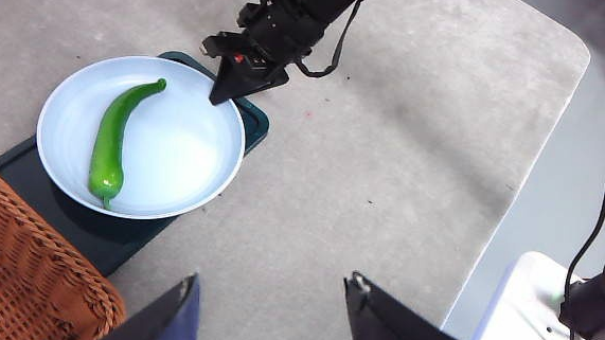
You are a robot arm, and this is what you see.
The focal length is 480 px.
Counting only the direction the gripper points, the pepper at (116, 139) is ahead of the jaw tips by 35.3 centimetres.
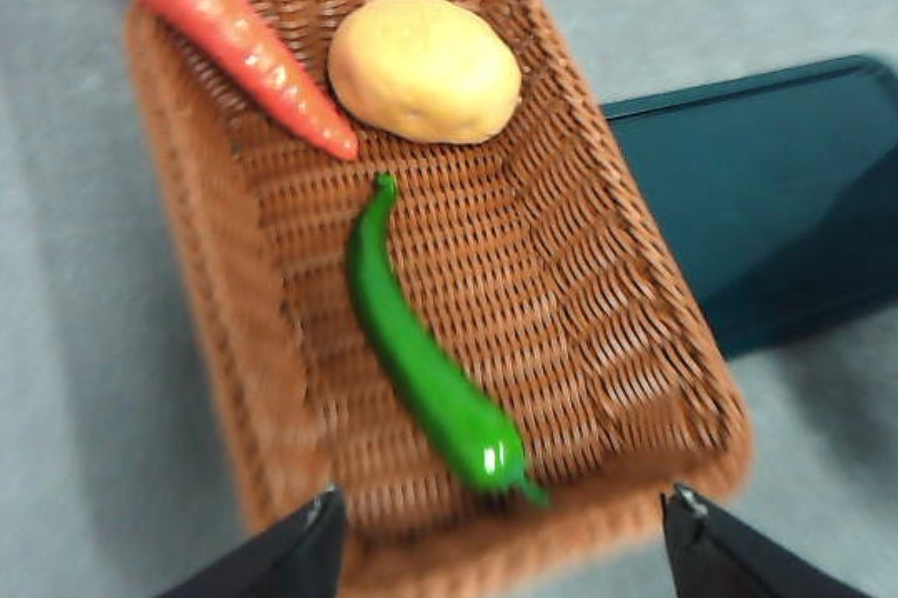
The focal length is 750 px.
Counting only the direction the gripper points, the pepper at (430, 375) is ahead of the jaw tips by 17.2 centimetres.
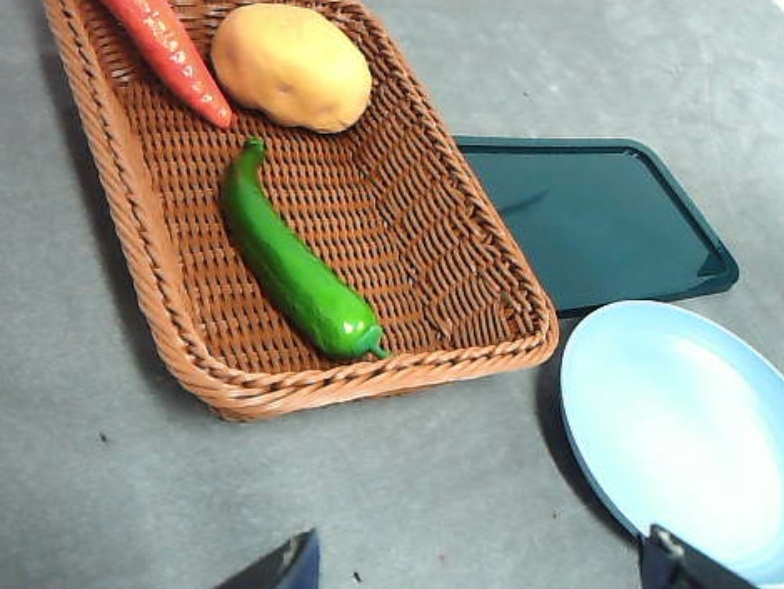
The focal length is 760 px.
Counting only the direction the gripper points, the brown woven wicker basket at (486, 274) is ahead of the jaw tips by 29.4 centimetres.
